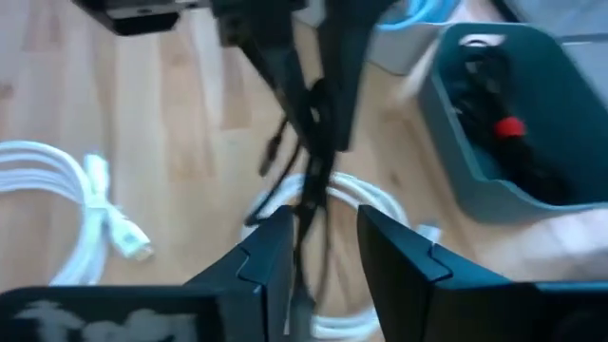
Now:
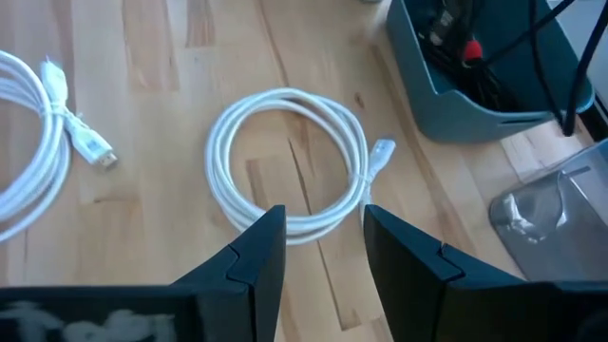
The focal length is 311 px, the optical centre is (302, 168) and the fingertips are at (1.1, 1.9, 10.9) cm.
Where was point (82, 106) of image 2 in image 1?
[121, 197]
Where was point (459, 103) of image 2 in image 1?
[505, 192]
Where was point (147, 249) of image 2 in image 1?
out of view
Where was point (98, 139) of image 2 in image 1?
[135, 231]
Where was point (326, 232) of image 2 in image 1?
[362, 338]
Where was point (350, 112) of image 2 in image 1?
[388, 195]
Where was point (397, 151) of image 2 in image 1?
[440, 238]
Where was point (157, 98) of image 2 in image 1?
[194, 185]
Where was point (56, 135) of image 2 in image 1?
[94, 230]
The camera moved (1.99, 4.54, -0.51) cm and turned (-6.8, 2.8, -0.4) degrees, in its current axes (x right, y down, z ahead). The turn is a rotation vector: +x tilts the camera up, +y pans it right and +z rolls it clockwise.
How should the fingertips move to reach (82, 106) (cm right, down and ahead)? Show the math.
Same point in image 1: (121, 197)
Lens distortion: small
With the camera's turn undone = (121, 197) rotated by (6.8, -2.8, 0.4) degrees = (101, 159)
Parallax in y = 159 - 106 = 53 px
Pixels from centre = 159 - 168 = -9 px
Depth = (focal length * move down - pixels from centre * move ahead) / parallax = (311 * 4.54 - (-9) * (-0.51)) / 53 = (1411.94 - 4.59) / 53 = 1407.35 / 53 = 26.6 cm
Right of the camera ~ -19.2 cm
Down from the camera ~ -5.4 cm
From the fingertips = (right, down, depth) - fingertips = (-19.2, -5.4, 26.6) - (1.1, 1.9, 10.9) = (-20.3, -7.3, 15.7) cm
Between the fingers? no
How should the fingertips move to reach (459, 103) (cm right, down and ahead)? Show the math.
Same point in image 1: (505, 192)
Lens distortion: small
With the camera's turn undone = (505, 192) rotated by (6.8, -2.8, 0.4) degrees = (484, 156)
Parallax in y = 156 - 103 = 53 px
Pixels from centre = 156 - 168 = -12 px
Depth = (focal length * move down - pixels from centre * move ahead) / parallax = (311 * 4.54 - (-12) * (-0.51)) / 53 = (1411.94 - 6.12) / 53 = 1405.82 / 53 = 26.5 cm
Right of the camera ~ 13.5 cm
Down from the camera ~ -5.7 cm
From the fingertips = (right, down, depth) - fingertips = (13.5, -5.7, 26.5) - (1.1, 1.9, 10.9) = (12.4, -7.6, 15.6) cm
Between the fingers? no
